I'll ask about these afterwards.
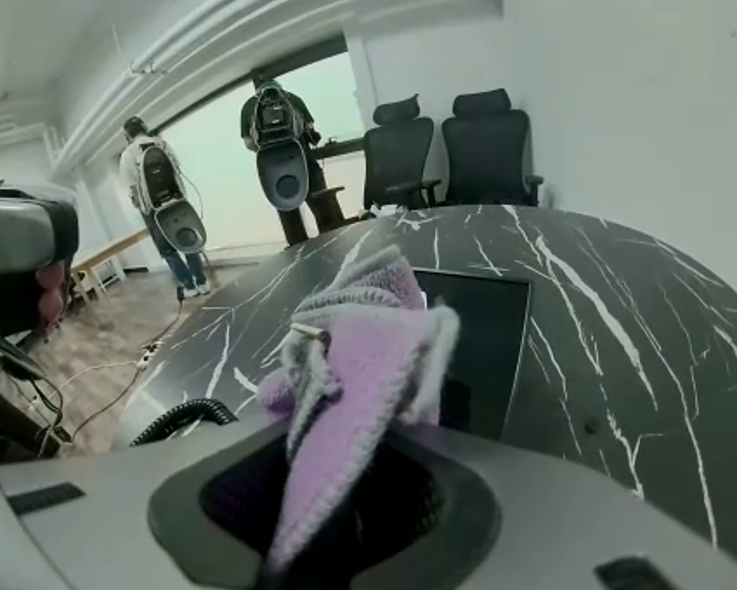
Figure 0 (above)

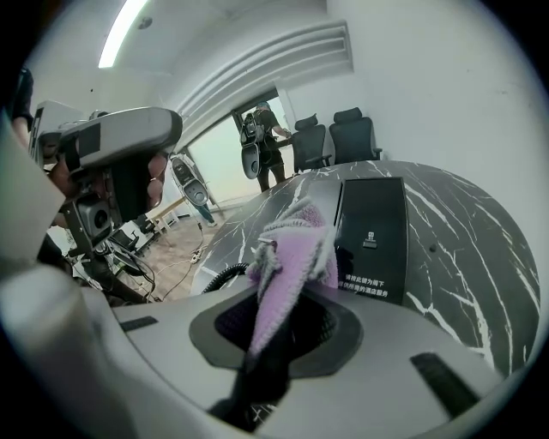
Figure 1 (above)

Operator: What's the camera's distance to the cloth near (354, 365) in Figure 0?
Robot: about 0.09 metres
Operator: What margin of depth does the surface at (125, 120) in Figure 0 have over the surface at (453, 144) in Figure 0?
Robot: about 0.34 metres
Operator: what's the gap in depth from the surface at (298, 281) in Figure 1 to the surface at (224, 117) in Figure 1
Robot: about 1.83 metres
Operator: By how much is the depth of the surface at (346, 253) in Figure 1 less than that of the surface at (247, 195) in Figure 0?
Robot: 2.27 metres
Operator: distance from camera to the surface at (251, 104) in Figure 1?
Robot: about 1.70 metres
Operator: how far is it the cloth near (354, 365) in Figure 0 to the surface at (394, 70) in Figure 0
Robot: about 2.00 metres
